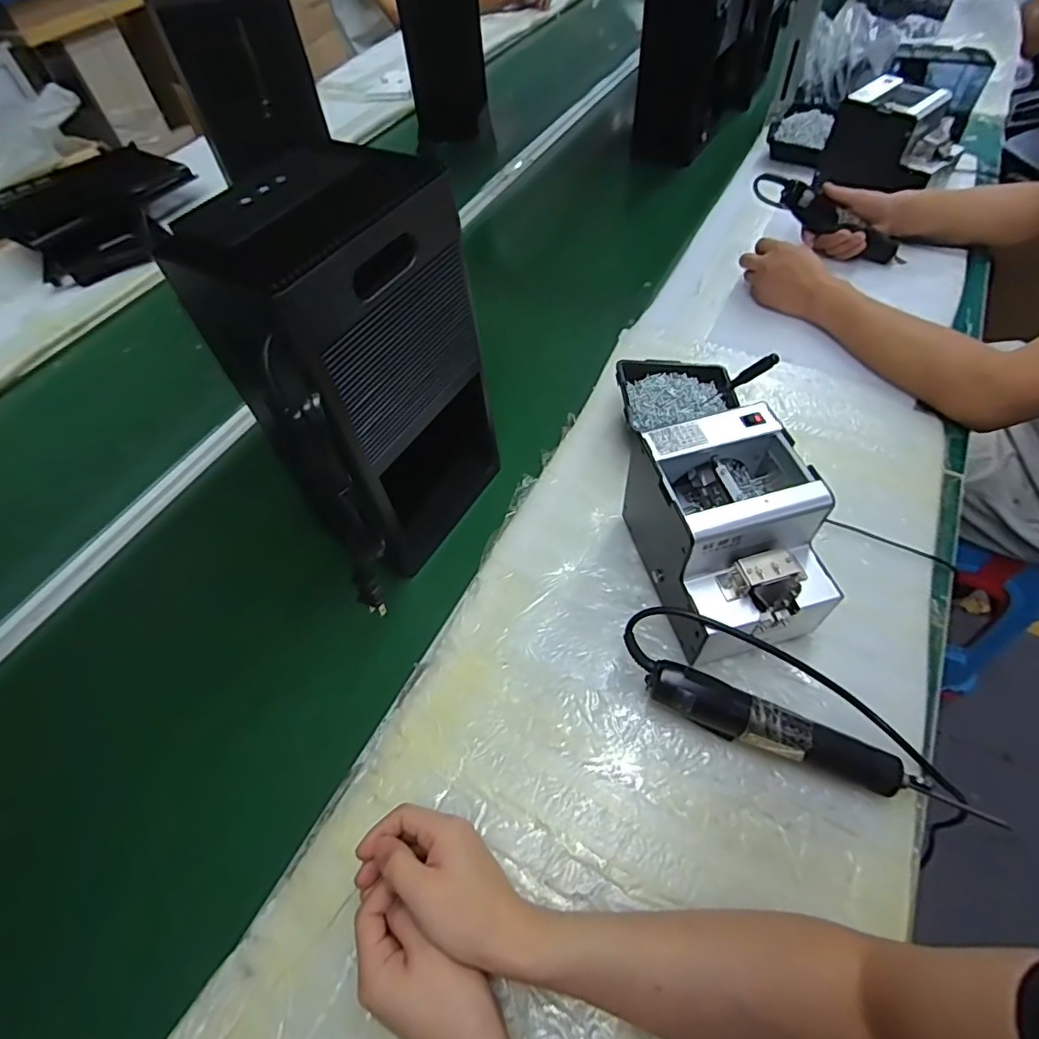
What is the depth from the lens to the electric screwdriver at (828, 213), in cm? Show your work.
Edges: (759, 175), (890, 263)
True size parallel to the image plane ≈ 24.5 cm
Size in pixels = √((890 - 759)² + (263 - 175)²) = 158 px
Focal length ≈ 560 px
Distance = focal length · true size / size in pixels = 560 · 24.5 / 158 = 86.8 cm
